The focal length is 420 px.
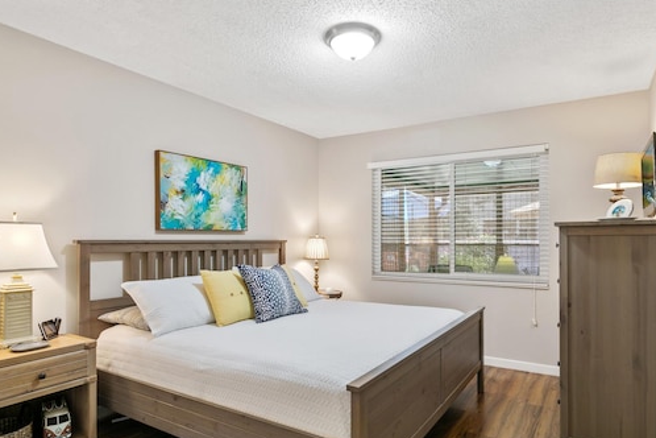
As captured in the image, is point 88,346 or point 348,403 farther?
point 88,346

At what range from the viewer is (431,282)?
174 inches

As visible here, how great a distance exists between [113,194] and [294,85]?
1581 millimetres

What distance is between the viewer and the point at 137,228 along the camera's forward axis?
327cm

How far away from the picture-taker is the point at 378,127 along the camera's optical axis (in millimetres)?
4668

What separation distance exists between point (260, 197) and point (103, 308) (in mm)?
1830

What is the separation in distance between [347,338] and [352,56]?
5.48ft

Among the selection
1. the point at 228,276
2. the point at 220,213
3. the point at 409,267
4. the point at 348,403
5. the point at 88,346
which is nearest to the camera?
the point at 348,403

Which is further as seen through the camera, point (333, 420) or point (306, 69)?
point (306, 69)

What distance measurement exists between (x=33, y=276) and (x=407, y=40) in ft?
8.89

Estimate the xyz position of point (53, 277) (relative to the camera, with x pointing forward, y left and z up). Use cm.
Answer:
(278, 174, -38)

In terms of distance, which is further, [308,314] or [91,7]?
[308,314]

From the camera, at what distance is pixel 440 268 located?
441 centimetres

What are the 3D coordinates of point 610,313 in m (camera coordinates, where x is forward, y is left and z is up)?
(2.15, -1.50, -0.50)

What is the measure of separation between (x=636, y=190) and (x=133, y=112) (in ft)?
13.3

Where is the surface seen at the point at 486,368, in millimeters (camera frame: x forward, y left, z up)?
(3956, -1539, -1449)

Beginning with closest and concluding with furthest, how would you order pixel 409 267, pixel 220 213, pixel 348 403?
pixel 348 403
pixel 220 213
pixel 409 267

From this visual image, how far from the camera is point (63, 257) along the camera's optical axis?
283cm

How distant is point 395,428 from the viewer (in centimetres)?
196

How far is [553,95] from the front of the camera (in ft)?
11.8

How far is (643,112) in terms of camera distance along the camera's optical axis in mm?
3400

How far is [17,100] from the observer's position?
2674 millimetres

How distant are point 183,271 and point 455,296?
2.61 metres
